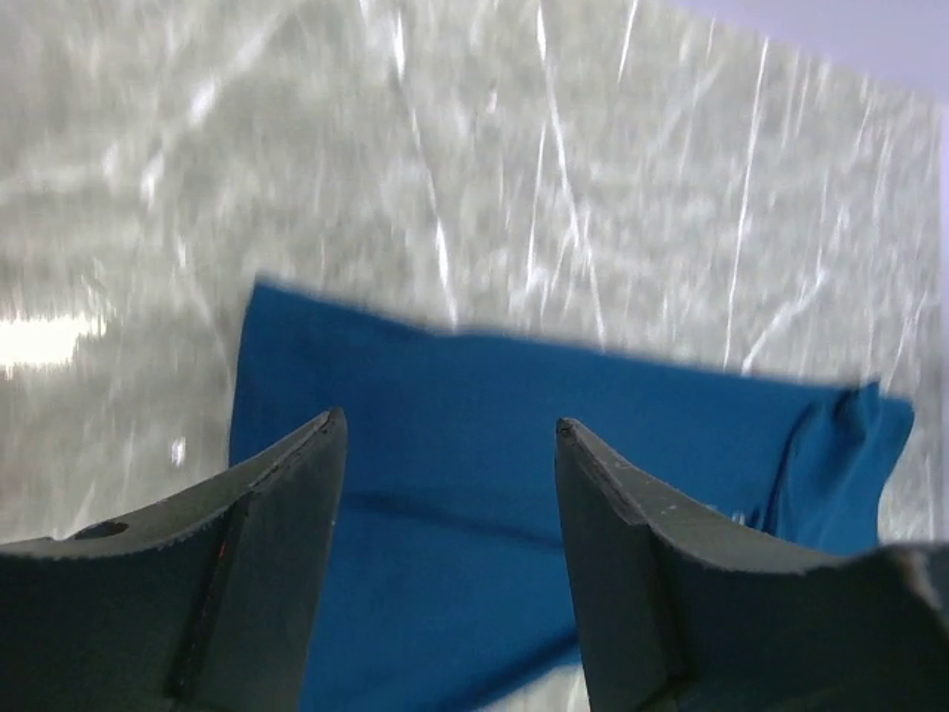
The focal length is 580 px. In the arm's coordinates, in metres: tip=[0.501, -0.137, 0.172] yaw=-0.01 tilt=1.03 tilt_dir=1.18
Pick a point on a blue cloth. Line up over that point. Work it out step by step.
Blue cloth: at (447, 611)
Spot straight below the gripper: (299, 405)
Offset right in the picture ≈ 0.086 m
Offset up in the picture ≈ -0.115 m
Picture right, in the arm's axes = (cos(yaw), sin(yaw)) = (cos(-0.01), sin(-0.01)) = (1.000, -0.010)
Picture up, in the arm's axes = (-sin(yaw), cos(yaw)) = (0.010, 1.000)
Move = offset right · picture right + offset up · picture up = 0.086 · (1.000, -0.010) + (-0.115) · (0.010, 1.000) = (0.085, -0.116) m
Target = tip + move = (0.501, -0.137) + (0.085, -0.116) = (0.586, -0.253) m
Distance to move = √(0.085² + (-0.116)²) = 0.144 m
Lined up already (within 0.02 m)? 0.144 ≥ 0.02, so no
